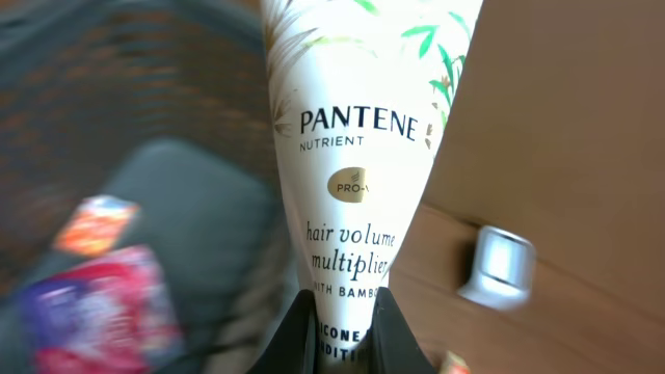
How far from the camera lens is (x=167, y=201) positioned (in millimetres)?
485

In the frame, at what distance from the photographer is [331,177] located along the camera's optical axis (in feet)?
0.249

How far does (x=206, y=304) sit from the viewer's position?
437mm

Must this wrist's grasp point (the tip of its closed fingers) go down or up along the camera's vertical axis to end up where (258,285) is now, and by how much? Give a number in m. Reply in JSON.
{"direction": "down", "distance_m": 0.102}

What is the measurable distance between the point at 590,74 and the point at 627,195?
0.255m

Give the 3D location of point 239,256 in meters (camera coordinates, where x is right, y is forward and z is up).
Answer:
(-0.136, 0.482, -0.097)

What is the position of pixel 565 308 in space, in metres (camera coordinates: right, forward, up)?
(0.489, 0.705, -0.254)

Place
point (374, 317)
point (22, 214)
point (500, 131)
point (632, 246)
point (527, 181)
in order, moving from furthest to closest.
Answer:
1. point (632, 246)
2. point (527, 181)
3. point (500, 131)
4. point (22, 214)
5. point (374, 317)

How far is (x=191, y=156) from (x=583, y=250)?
0.766 m

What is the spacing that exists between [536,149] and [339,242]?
0.556 m

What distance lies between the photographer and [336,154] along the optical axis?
2.98 inches

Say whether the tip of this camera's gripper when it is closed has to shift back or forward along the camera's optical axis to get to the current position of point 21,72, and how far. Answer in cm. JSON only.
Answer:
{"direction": "forward", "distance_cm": 17.9}

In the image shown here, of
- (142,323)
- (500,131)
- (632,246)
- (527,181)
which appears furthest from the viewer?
(632,246)

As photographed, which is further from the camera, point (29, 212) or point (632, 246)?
point (632, 246)

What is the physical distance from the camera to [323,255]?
0.245 feet

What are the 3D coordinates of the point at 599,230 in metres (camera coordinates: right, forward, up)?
(0.493, 0.622, -0.079)

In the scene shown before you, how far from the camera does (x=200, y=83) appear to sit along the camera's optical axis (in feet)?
1.372

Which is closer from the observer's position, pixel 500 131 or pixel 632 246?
pixel 500 131

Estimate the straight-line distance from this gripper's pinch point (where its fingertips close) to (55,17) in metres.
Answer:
0.340

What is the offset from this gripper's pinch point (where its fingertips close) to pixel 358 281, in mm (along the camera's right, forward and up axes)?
(6, -23, 14)

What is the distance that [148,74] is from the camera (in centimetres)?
40.5

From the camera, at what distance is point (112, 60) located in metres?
0.357

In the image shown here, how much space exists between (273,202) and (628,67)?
19.59 inches

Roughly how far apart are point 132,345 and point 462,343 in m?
0.502

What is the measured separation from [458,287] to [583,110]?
358mm

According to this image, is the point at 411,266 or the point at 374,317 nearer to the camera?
the point at 374,317

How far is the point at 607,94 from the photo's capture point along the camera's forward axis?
0.429m
